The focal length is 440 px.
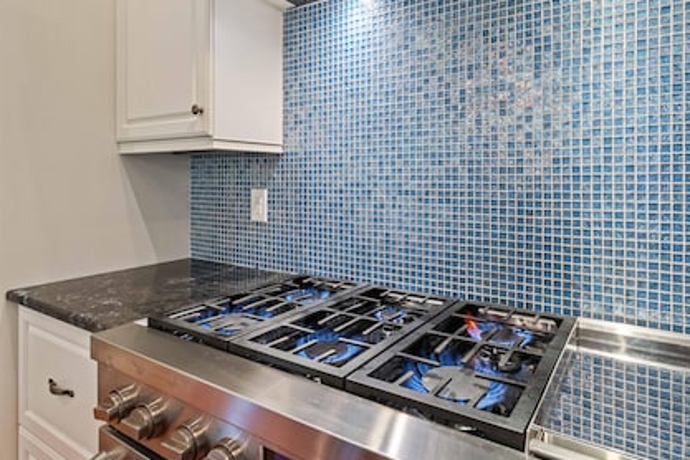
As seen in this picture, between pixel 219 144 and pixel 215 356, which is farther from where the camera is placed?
pixel 219 144

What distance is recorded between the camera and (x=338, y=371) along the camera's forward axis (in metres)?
0.81

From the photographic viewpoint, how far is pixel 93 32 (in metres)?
1.59

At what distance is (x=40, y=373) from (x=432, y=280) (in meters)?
1.19

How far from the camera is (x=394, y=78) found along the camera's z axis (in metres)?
1.33

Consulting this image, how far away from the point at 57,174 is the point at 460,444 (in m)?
1.54

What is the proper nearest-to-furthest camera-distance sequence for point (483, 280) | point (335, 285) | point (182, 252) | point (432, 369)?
point (432, 369)
point (483, 280)
point (335, 285)
point (182, 252)

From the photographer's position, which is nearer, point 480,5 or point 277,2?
point 480,5

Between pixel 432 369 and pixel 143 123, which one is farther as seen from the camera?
pixel 143 123

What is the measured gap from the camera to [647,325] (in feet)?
3.30

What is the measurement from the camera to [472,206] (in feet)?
4.03

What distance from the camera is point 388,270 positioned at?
1406 millimetres

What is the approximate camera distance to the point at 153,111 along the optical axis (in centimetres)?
152

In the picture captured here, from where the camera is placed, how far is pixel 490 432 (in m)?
0.64

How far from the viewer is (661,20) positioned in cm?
94

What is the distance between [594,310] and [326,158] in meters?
0.91

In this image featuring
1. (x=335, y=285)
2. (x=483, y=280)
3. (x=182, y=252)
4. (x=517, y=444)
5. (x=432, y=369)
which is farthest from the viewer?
(x=182, y=252)

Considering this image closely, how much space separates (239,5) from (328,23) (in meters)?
0.30

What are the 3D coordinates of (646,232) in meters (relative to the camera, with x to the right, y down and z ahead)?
(0.69, 0.00, 0.99)

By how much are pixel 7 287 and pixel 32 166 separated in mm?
389

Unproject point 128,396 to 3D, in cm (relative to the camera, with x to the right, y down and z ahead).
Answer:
(-45, 34, 97)

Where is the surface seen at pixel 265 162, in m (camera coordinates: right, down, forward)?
(-0.30, -0.26, 1.69)

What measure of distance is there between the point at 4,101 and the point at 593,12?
1.71 m
